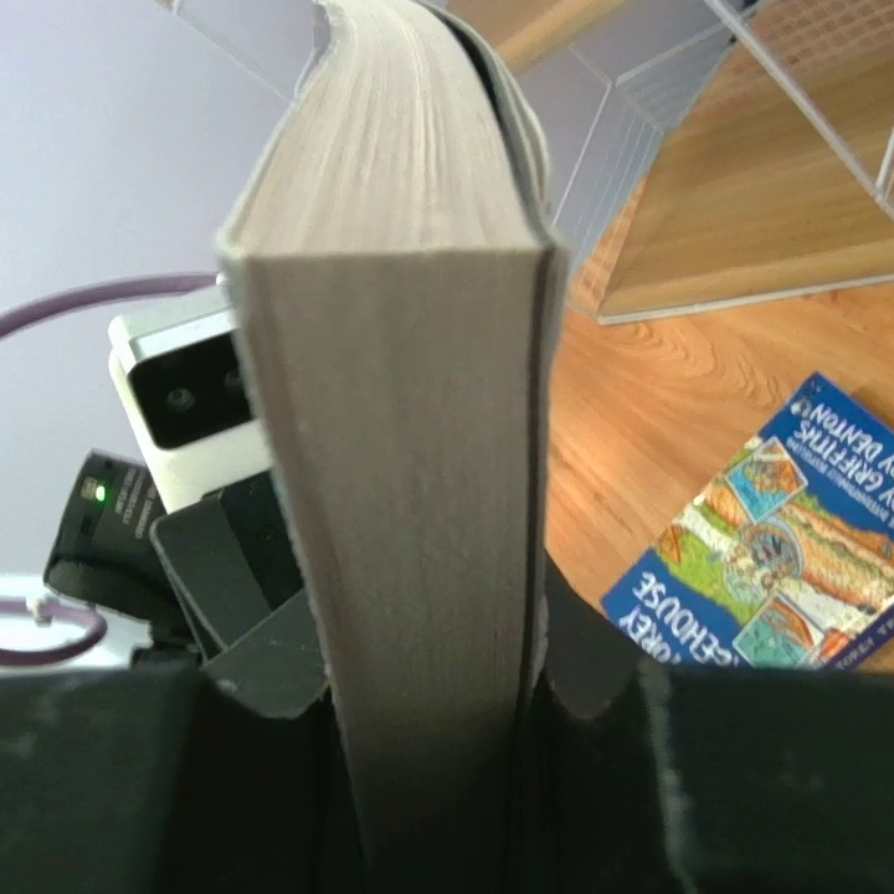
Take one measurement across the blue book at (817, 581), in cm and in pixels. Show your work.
Real span ≈ 13.3 cm
Edge pixels: (711, 481), (882, 643)
Apparent span = sqrt((882 - 711)^2 + (643 - 481)^2) = 236 px
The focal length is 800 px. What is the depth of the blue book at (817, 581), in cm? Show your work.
Distance from the camera = focal length * real span / apparent span = 800 * 13.3 / 236 = 45.1 cm
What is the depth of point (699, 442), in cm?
55.3
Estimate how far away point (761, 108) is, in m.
0.638
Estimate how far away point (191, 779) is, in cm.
4.0
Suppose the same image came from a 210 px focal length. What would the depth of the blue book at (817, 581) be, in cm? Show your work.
Distance from the camera = focal length * real span / apparent span = 210 * 13.3 / 236 = 11.8 cm
